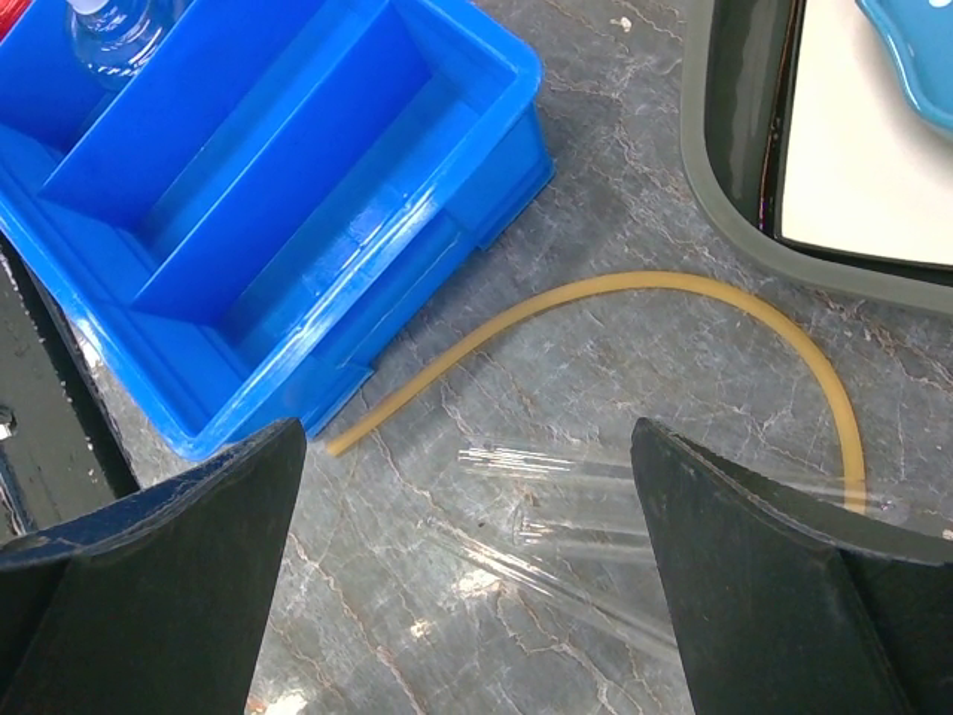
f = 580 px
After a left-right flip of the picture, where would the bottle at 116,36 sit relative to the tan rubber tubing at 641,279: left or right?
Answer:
right
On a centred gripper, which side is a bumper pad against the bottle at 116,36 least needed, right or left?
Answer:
right
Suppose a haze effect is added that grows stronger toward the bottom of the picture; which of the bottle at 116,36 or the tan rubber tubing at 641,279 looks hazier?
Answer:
the tan rubber tubing
